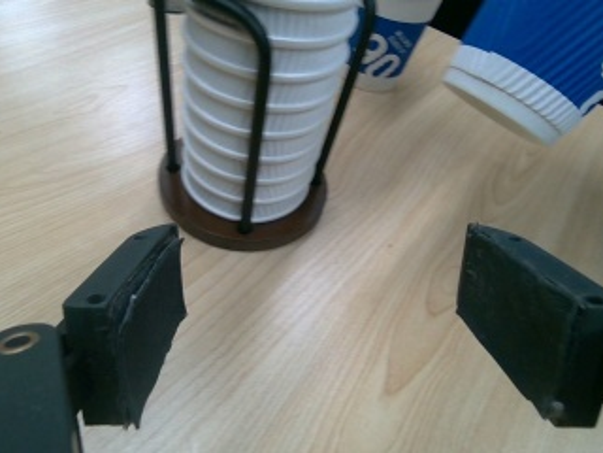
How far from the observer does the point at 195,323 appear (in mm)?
200

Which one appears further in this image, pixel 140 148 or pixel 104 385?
pixel 140 148

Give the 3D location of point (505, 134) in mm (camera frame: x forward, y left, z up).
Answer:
(390, -189, 85)

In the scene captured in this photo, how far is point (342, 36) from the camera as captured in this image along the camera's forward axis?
0.172 meters

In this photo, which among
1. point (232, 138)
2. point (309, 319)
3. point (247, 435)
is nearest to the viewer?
point (247, 435)

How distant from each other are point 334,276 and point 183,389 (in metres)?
0.102

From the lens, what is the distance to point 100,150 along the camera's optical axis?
0.869 feet

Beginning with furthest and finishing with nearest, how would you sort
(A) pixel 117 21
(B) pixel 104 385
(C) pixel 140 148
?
(A) pixel 117 21, (C) pixel 140 148, (B) pixel 104 385

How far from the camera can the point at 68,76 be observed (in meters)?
0.311

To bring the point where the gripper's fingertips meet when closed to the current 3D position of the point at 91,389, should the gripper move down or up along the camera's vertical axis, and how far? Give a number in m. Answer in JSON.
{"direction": "down", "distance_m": 0.020}

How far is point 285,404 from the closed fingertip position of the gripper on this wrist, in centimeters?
10.2

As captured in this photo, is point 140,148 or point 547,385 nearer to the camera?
point 547,385

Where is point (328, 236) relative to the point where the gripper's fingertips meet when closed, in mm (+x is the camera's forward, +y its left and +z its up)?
(144, -14, 1)

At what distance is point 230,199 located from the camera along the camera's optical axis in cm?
22.1

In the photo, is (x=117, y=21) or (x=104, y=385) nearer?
(x=104, y=385)

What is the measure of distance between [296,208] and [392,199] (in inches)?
3.20

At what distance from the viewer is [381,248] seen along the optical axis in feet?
0.855

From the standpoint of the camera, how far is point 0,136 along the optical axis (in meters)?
0.254

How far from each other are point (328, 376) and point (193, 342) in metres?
0.067

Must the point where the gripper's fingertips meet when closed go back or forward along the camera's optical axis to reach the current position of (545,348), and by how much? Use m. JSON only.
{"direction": "back", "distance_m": 0.046}

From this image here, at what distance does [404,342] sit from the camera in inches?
8.60

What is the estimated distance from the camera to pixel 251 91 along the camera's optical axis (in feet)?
0.572

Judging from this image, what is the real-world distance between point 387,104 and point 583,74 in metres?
0.213

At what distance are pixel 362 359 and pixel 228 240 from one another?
3.73 inches

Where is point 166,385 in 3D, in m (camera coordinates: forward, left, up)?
(0.178, 0.060, -0.071)

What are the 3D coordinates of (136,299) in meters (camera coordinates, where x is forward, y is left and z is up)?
(0.072, 0.030, -0.013)

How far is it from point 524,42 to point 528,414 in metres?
0.174
